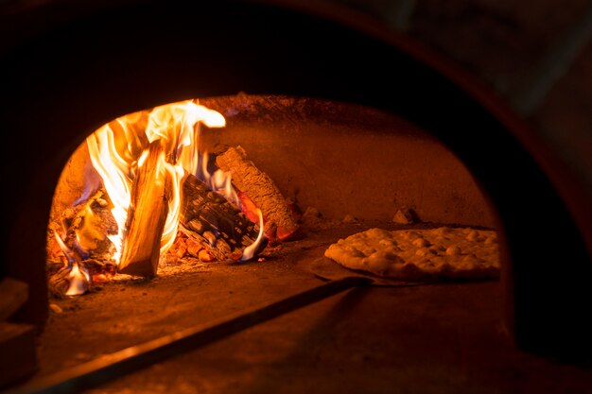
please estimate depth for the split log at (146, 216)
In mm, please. Roughly 1565mm
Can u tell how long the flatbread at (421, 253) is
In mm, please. Roughly 295mm
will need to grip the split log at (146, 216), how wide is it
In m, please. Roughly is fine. Roughly 0.07m
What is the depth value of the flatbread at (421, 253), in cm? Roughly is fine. Roughly 151cm
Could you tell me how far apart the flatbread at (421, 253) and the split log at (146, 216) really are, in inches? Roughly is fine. Roughly 19in
